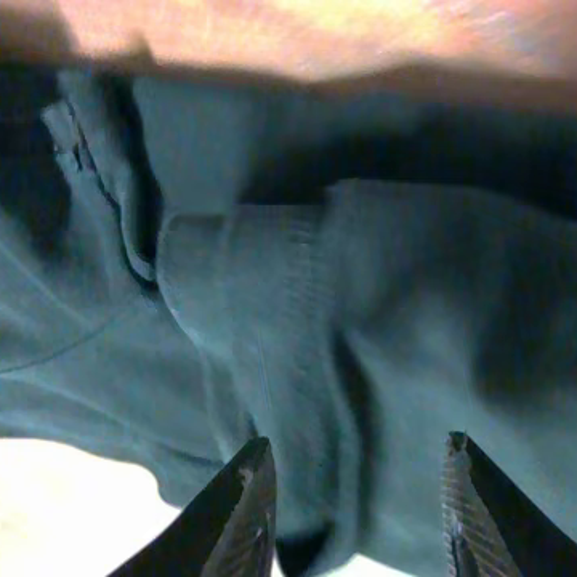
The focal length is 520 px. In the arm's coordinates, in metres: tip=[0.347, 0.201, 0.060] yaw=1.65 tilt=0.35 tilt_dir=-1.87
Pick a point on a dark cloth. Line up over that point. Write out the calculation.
Dark cloth: pixel (180, 266)
Going straight down, the gripper lands at: (431, 337)
Offset right in the picture ≈ -0.062 m
Offset up in the picture ≈ 0.024 m
Picture right, in the arm's axes = (cos(yaw), sin(yaw)) = (cos(1.65), sin(1.65)) = (-0.079, 0.997)
Picture up, in the arm's axes = (-sin(yaw), cos(yaw)) = (-0.997, -0.079)
Move = offset right × picture right + offset up × picture up = -0.062 × (-0.079, 0.997) + 0.024 × (-0.997, -0.079) = (-0.019, -0.064) m
Goal = tip + move = (0.347, 0.201) + (-0.019, -0.064) = (0.328, 0.137) m
Distance to move = √((-0.019)² + (-0.064)²) = 0.067 m
Lined up to begin with (within 0.02 m)? 0.067 ≥ 0.02, so no
